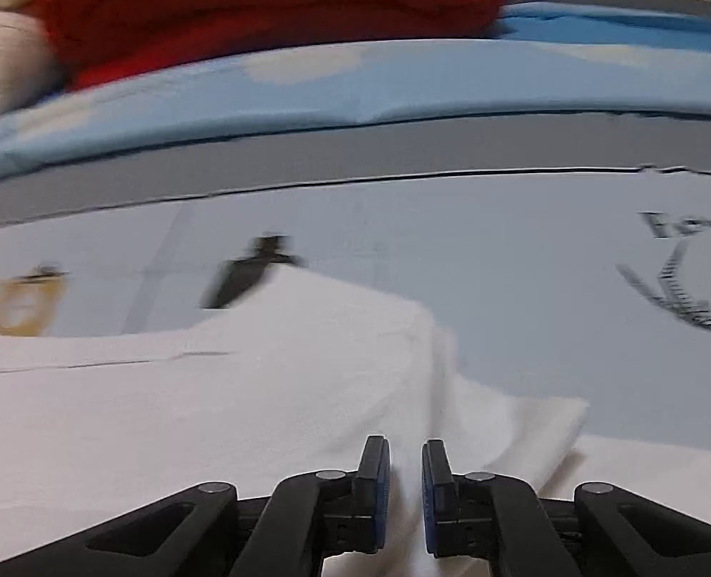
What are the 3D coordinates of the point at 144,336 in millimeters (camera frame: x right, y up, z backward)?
(-110, -23, -261)

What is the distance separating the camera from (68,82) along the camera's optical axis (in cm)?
62.0

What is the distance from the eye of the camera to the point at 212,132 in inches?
17.23

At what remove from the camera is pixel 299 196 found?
1.130 feet

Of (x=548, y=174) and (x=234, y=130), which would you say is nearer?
(x=548, y=174)

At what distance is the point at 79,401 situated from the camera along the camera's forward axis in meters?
0.23

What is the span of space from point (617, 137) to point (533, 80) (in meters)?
0.10

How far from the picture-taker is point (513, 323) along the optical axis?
0.24m

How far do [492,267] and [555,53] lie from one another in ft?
1.06

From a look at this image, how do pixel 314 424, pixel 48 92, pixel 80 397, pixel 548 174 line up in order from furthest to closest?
pixel 48 92 > pixel 548 174 > pixel 80 397 > pixel 314 424

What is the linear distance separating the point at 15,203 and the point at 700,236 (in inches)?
21.17

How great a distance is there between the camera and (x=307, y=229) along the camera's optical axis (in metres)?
0.32

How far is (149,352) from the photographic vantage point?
251mm

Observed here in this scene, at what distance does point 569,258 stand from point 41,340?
0.30m

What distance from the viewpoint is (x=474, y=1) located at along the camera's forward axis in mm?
530

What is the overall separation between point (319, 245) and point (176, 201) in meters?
0.13

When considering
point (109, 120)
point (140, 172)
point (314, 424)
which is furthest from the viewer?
point (109, 120)

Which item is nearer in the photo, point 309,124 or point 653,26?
point 309,124

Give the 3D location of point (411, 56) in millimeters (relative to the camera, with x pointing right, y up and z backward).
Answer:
(50, 226, -483)

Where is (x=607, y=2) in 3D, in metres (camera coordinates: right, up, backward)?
(0.400, 0.483, -0.717)

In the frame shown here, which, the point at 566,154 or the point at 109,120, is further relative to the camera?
the point at 109,120

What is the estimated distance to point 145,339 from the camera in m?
0.26

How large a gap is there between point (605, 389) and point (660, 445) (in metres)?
0.04
